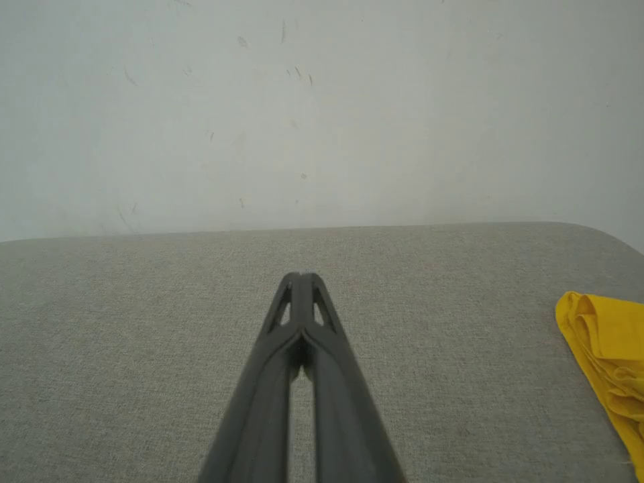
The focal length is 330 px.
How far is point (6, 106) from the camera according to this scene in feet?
1.94

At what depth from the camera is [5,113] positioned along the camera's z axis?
0.59 metres

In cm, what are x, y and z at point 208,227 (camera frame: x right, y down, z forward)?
(-22.6, -2.9, 65.3)

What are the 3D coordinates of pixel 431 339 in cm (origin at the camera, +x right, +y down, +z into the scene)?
(8.8, 7.8, 26.4)

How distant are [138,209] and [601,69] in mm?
804

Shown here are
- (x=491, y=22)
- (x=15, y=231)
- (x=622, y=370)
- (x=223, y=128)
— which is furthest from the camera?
(x=15, y=231)

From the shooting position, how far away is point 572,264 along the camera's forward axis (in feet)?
1.19

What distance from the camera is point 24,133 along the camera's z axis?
1.998 feet

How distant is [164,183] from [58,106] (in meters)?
0.23

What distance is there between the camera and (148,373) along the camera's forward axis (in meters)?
0.24

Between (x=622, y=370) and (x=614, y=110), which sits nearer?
(x=622, y=370)

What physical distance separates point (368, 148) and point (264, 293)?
34.5 centimetres

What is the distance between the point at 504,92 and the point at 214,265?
48.5 centimetres

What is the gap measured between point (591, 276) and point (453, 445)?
0.862 ft

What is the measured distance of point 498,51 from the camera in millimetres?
495

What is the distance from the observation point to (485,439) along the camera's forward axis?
193 millimetres

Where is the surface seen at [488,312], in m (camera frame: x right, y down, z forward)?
(0.146, 0.063, 0.292)

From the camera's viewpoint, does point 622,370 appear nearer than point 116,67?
Yes

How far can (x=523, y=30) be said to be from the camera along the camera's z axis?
482 millimetres

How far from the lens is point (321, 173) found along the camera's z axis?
0.59m

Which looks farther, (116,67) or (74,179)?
(74,179)

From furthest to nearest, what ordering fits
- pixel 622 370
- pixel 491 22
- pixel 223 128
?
pixel 223 128 → pixel 491 22 → pixel 622 370

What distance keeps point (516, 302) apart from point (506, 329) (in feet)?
0.14
